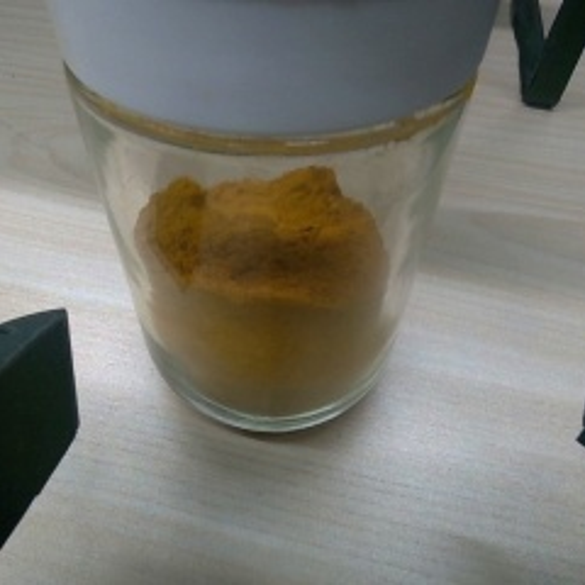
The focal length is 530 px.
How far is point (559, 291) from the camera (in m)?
0.15
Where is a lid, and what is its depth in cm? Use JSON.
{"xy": [259, 67], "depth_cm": 5.3}
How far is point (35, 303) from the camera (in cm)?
14.8
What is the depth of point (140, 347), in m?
0.14
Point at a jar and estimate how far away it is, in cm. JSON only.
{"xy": [271, 108], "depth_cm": 5.6}
